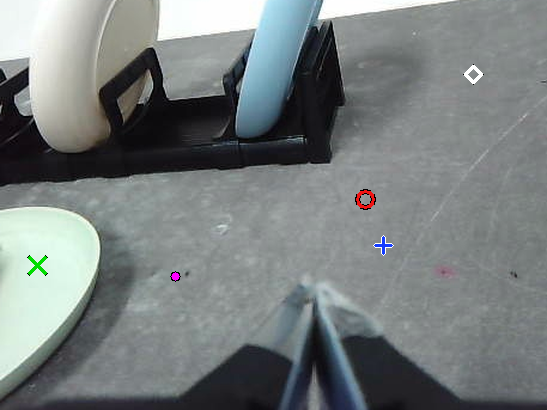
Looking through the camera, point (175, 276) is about 350 mm away.
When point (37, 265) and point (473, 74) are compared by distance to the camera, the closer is point (37, 265).
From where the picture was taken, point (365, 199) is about 372 mm away.
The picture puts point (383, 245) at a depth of 327 mm.
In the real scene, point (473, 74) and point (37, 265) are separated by 403 mm, point to point.
